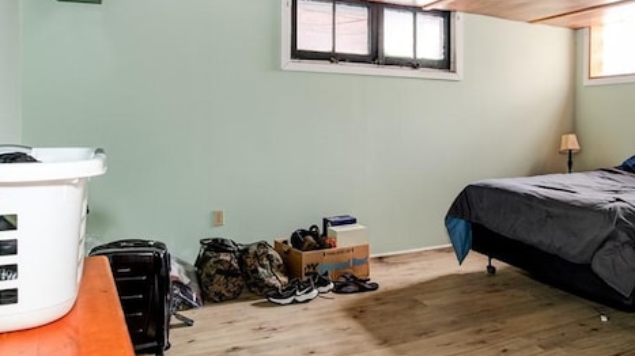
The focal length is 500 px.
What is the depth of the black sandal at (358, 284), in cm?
350.6
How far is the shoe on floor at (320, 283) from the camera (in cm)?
345.1
